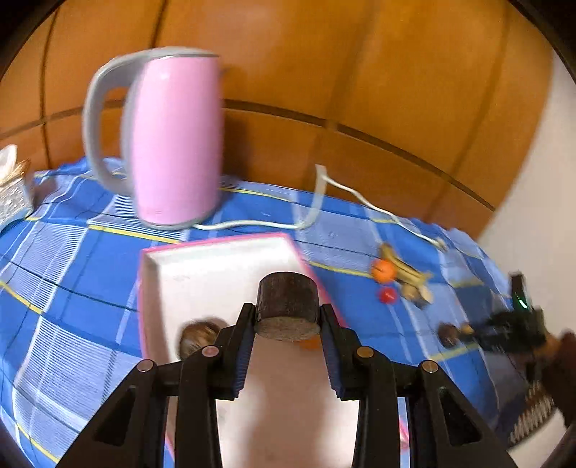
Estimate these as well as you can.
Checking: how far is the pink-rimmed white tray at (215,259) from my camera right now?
Depth: 10.5 in.
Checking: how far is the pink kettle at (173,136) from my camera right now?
Depth: 8.0 in.
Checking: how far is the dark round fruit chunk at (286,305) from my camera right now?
Depth: 4.0 in.
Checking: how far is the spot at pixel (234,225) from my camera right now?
Depth: 12.7 in.
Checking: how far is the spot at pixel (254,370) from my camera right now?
Depth: 7.3 in.
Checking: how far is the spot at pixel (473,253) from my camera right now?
Depth: 21.8 in.
